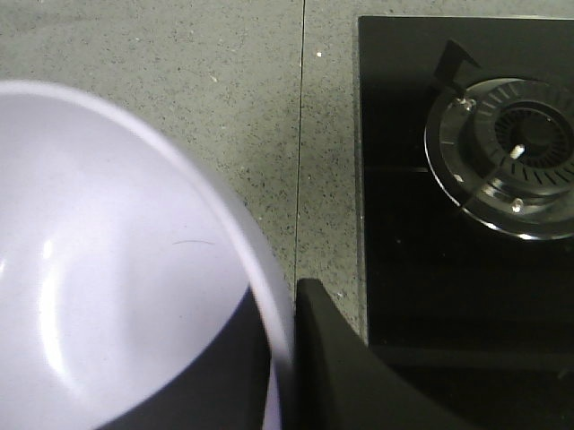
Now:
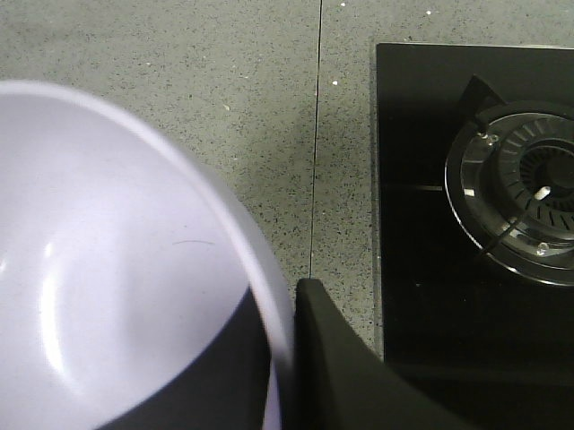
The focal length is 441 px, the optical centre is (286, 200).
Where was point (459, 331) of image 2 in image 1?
[438, 283]
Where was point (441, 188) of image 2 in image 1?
[421, 151]
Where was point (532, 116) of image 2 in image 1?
[507, 80]
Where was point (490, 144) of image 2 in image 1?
[467, 109]
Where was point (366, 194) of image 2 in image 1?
[350, 159]
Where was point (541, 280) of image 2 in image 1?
[518, 235]
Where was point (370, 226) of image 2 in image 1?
[354, 187]
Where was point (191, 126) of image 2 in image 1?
[180, 97]
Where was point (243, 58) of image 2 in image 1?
[230, 32]
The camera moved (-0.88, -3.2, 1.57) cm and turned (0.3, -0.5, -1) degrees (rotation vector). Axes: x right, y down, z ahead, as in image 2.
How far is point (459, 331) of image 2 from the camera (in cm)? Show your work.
In image 1: (438, 283)
Lens distortion: small
Without the rotation = (438, 283) rotated by (-0.3, 0.5, 1) degrees = (441, 288)
Parallax in y = 288 - 331 = -43 px
Pixels from centre = 288 - 200 = 88 px
Depth = (focal length * move down - pixels from centre * move ahead) / parallax = (441 * (-3.2) - 88 * 1.57) / (-43) = (-1411.2 - 138.16) / (-43) = -1549.36 / (-43) = 36.0 cm
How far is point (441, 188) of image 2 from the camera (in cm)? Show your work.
In image 1: (421, 151)
Lens distortion: small
Without the rotation = (421, 151) rotated by (-0.3, 0.5, 1) degrees = (426, 156)
Parallax in y = 156 - 188 = -32 px
Pixels from centre = 156 - 200 = -44 px
Depth = (focal length * move down - pixels from centre * move ahead) / parallax = (441 * (-3.2) - (-44) * 1.57) / (-32) = (-1411.2 - (-69.08)) / (-32) = -1342.12 / (-32) = 41.9 cm
